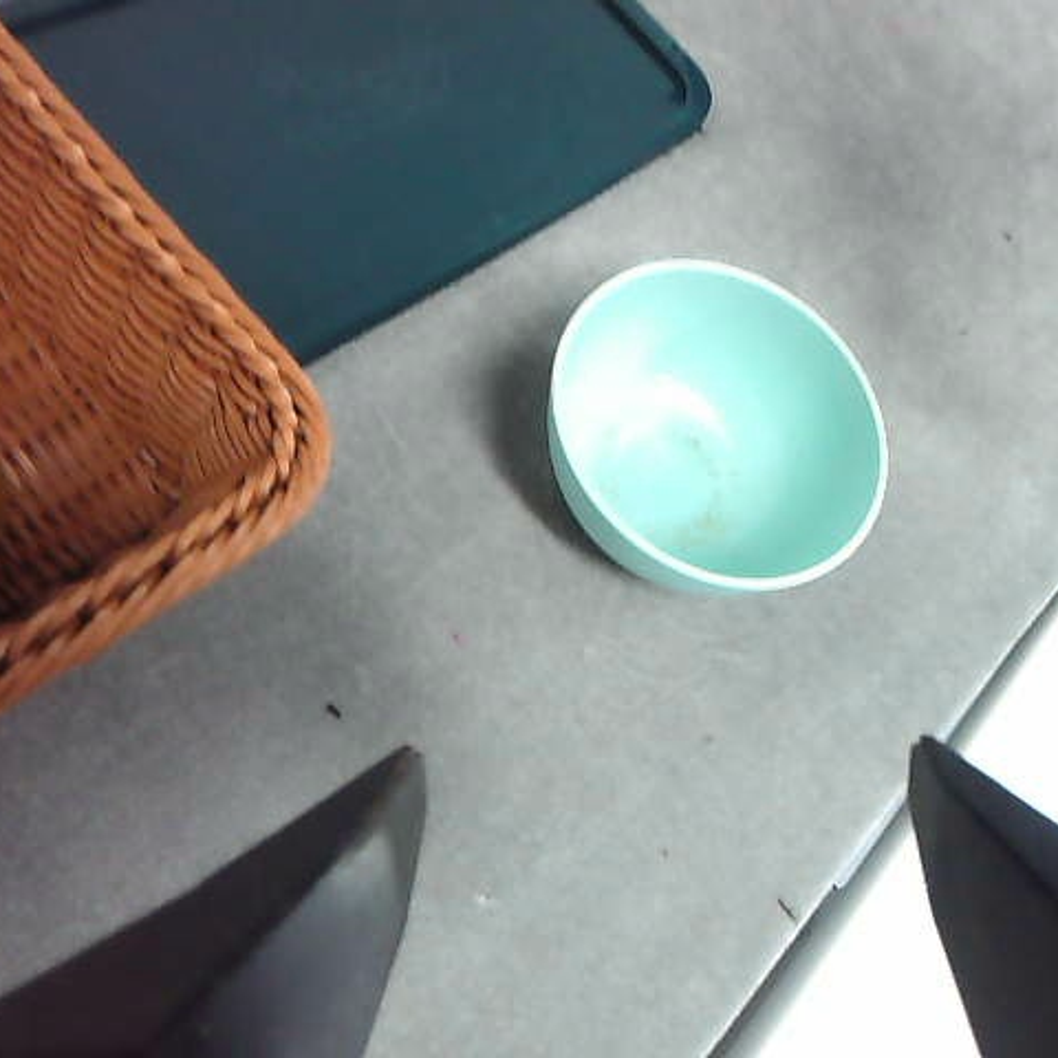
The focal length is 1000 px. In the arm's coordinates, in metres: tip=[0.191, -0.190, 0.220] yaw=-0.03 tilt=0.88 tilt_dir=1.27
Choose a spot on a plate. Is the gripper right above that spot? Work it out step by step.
Plate: pixel (349, 155)
Where the gripper would land: (464, 935)
Error right in the image ≈ -0.070 m
Error up in the image ≈ 0.265 m
Image right, in the arm's axes = (cos(yaw), sin(yaw)) = (cos(-0.03), sin(-0.03)) = (1.000, -0.030)
Image up, in the arm's axes = (-sin(yaw), cos(yaw)) = (0.030, 1.000)
Move = error right · image right + error up · image up = -0.070 · (1.000, -0.030) + 0.265 · (0.030, 1.000) = (-0.062, 0.267) m
Target = tip + move = (0.191, -0.190) + (-0.062, 0.267) = (0.129, 0.077) m
Distance to move = √((-0.062)² + 0.267²) = 0.274 m
Lined up (within 0.02 m)? 0.274 ≥ 0.02, so no
